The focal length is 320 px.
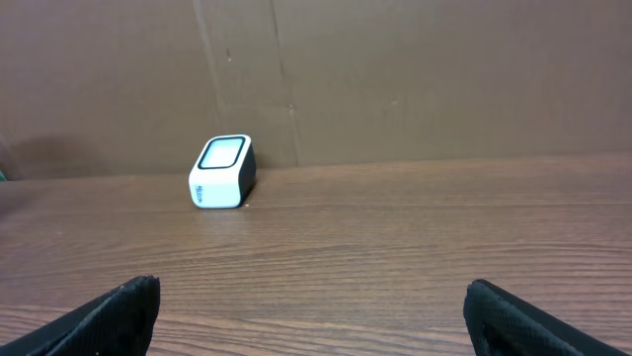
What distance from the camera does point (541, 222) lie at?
0.398m

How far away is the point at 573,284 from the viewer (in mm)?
308

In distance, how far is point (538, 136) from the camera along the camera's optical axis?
54.8 centimetres

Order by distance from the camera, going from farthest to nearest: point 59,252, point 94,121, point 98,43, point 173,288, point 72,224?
point 94,121 → point 98,43 → point 72,224 → point 59,252 → point 173,288

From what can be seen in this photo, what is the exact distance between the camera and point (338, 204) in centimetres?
50.3

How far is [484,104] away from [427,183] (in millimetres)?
171

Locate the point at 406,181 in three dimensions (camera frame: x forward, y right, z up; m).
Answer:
(0.538, 0.156, -0.008)

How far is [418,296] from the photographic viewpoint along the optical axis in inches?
12.61

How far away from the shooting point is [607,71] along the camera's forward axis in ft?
1.601

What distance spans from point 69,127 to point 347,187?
2.157 feet

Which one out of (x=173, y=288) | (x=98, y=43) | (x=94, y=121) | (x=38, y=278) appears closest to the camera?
(x=173, y=288)

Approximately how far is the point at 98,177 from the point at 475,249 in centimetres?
80.8

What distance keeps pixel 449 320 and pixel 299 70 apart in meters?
0.456

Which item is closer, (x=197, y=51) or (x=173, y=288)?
(x=173, y=288)

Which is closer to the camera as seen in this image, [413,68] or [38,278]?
[38,278]

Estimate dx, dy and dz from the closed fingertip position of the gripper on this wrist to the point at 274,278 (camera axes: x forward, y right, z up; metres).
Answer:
(0.276, -0.045, -0.083)

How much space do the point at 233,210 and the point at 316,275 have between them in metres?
0.218

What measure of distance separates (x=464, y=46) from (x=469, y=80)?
0.180ft

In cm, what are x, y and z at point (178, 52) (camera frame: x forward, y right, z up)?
(60.5, -25.6, 23.5)

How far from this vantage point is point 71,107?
0.704m

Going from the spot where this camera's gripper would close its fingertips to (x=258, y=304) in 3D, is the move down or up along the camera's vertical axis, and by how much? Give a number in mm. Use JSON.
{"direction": "down", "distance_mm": 100}

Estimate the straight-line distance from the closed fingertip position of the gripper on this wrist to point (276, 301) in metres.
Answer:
0.265

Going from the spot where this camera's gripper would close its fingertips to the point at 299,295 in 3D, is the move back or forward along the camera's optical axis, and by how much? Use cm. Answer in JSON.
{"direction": "forward", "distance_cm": 24.7}

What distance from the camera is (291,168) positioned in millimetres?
649

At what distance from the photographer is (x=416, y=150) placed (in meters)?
0.599

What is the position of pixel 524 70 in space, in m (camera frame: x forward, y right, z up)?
(0.508, 0.339, 0.169)

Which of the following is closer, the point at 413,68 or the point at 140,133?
the point at 413,68
